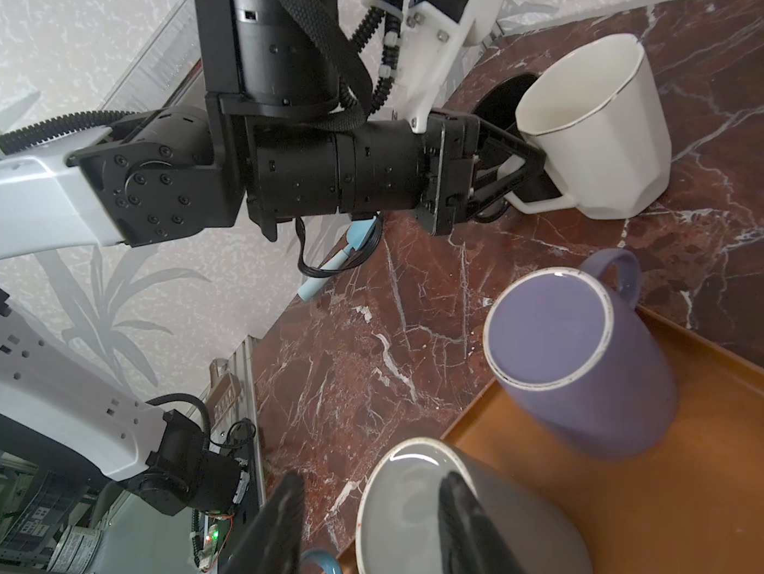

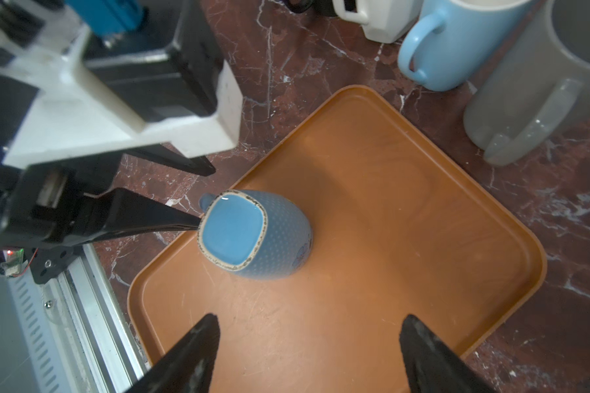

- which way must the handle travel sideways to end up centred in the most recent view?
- left
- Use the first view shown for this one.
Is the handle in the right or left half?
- right
